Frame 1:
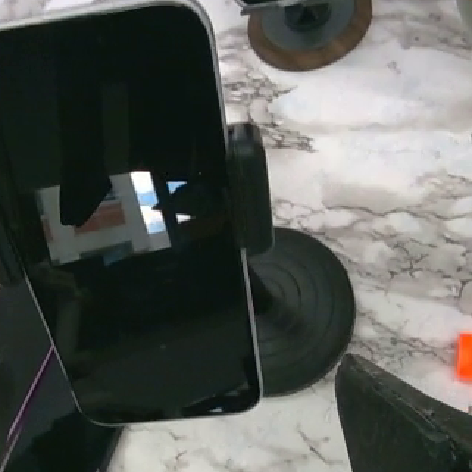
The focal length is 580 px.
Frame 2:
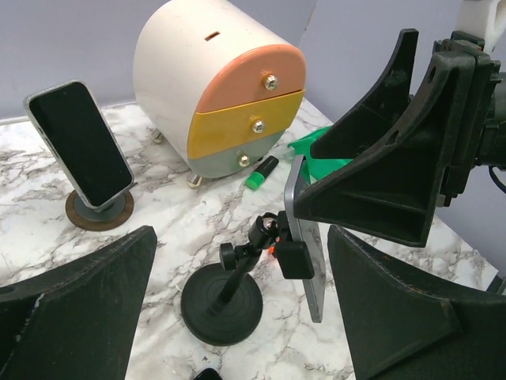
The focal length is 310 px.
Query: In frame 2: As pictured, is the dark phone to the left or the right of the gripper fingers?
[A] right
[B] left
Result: B
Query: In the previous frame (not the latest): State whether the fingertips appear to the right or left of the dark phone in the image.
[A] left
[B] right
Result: B
